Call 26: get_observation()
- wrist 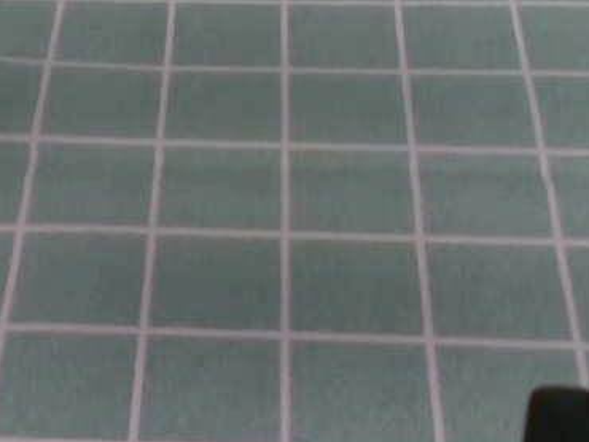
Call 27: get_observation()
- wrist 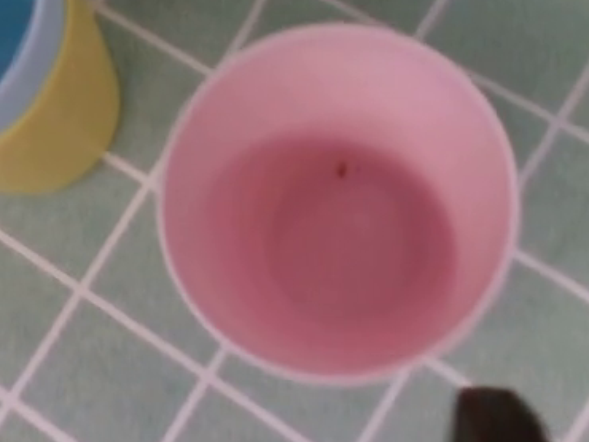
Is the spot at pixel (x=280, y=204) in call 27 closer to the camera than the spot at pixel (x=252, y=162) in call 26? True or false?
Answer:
true
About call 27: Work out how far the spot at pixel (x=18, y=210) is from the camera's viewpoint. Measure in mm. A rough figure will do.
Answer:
304
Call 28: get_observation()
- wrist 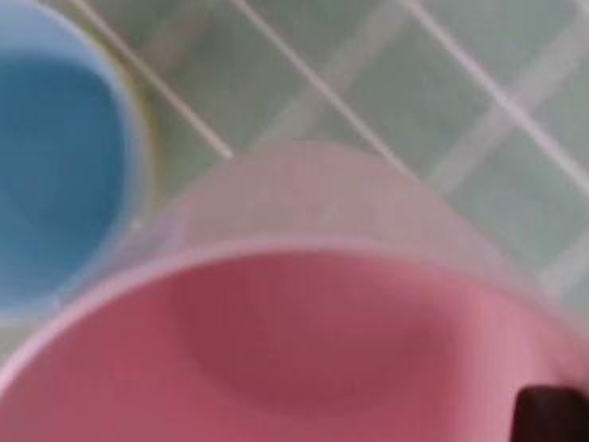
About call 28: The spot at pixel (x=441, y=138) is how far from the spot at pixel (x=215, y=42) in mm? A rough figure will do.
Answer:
84
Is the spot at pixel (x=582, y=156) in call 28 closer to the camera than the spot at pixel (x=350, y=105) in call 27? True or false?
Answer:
false
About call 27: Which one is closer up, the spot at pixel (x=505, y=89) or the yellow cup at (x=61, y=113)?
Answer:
yellow cup at (x=61, y=113)
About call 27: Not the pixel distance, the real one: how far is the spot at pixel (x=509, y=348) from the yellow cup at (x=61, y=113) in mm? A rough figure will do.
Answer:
147
